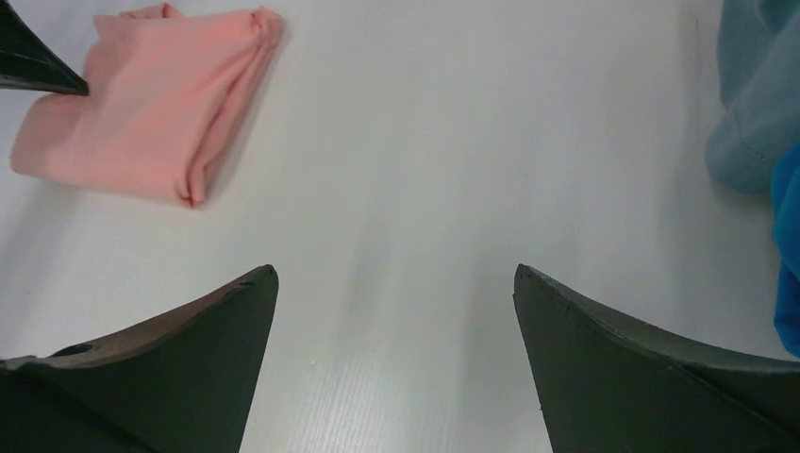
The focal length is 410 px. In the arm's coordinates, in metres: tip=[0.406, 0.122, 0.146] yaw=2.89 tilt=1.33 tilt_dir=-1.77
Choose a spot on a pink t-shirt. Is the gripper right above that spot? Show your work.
Pink t-shirt: at (141, 104)
Where the gripper would land: (442, 337)
Offset right in the picture: about -0.269 m
Offset up in the picture: about 0.221 m
Picture right, in the arm's axes = (cos(yaw), sin(yaw)) = (cos(2.89), sin(2.89)) = (-0.969, 0.249)
Picture up, in the arm's axes = (-sin(yaw), cos(yaw)) = (-0.249, -0.969)
Move = offset right * picture right + offset up * picture up = -0.269 * (-0.969, 0.249) + 0.221 * (-0.249, -0.969) = (0.206, -0.281) m
Goal = tip + move = (0.406, 0.122) + (0.206, -0.281) = (0.612, -0.159) m
Distance to move = sqrt(0.206^2 + (-0.281)^2) = 0.348 m
Lined up (within 0.02 m)? 0.348 >= 0.02, so no
